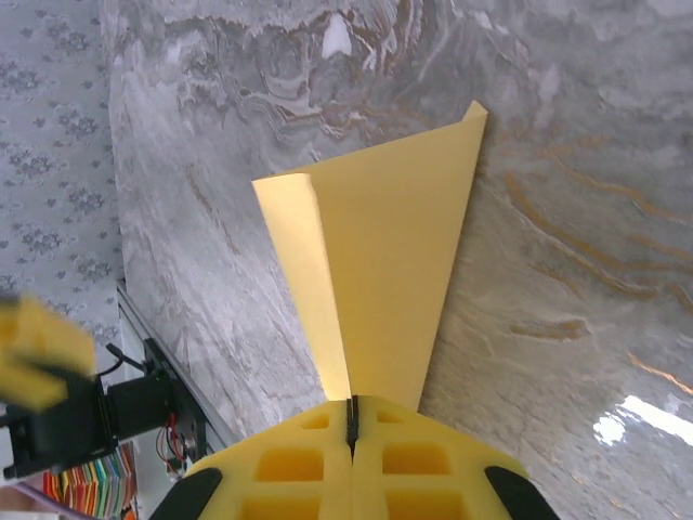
Input: Between the spot at (322, 122) and the spot at (274, 121), which is nearer the lens? Reply in plain English.
Output: The closer one is the spot at (322, 122).
Input: What's the distance to the spot at (144, 177) from the camera position? Reply in plain English.
Output: Maybe 48.1 cm.
Input: For the spot at (62, 23) and the spot at (670, 372), which is farther from the camera? Reply in plain English.
Output: The spot at (62, 23) is the more distant one.
Input: the depth at the spot at (593, 77)? Reply in plain English.
Output: It's roughly 10.9 cm from the lens.
Input: Judging from the image, how far is the spot at (144, 177) from the spot at (62, 23)? Reply in plain English.
Output: Just about 31.1 cm.
Input: Depth to the spot at (670, 443), please. Reply in plain English.
Output: About 10.7 cm from the camera.
Input: Give an estimate of the distance between the spot at (670, 372) and the spot at (322, 122). Reply in plain English.
Output: About 16.5 cm apart.
